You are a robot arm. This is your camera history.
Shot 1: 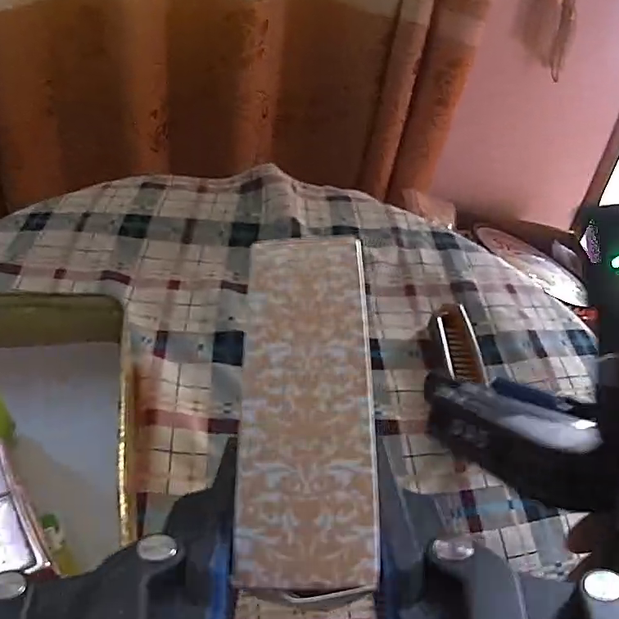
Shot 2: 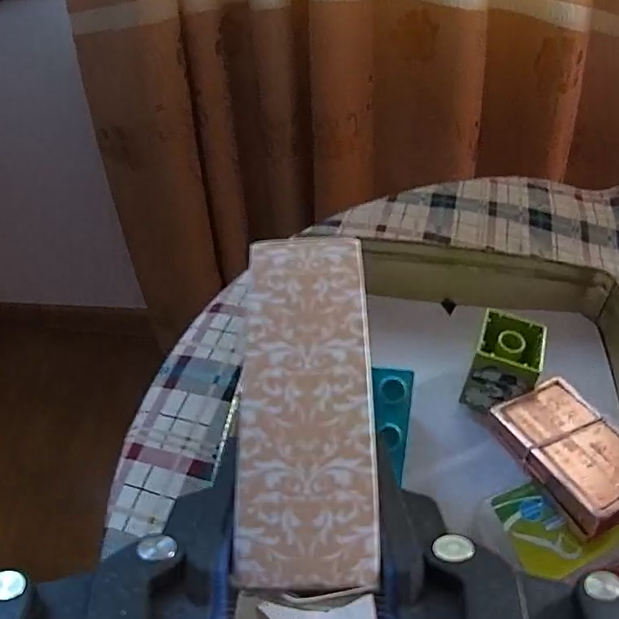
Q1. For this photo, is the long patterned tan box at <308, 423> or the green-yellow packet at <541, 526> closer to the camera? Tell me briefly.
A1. The long patterned tan box, it seems.

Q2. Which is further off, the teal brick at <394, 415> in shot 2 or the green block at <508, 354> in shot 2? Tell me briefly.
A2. The green block sits farther back.

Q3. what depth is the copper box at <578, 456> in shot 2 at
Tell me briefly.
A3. It's about 17 centimetres away.

